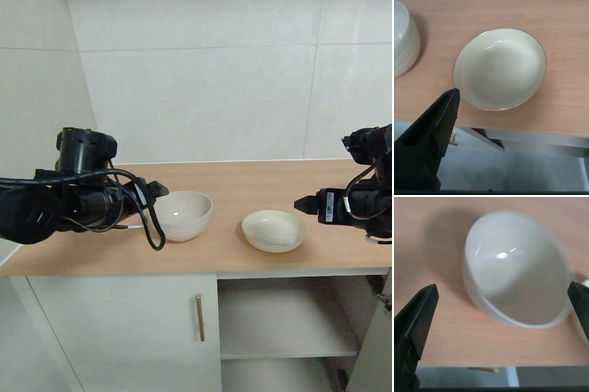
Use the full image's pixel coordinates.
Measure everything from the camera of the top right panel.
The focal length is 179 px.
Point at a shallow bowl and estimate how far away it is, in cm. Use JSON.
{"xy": [500, 69], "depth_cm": 28.3}
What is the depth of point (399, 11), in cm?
29.7
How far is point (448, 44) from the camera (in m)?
0.32
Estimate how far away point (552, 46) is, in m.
0.29
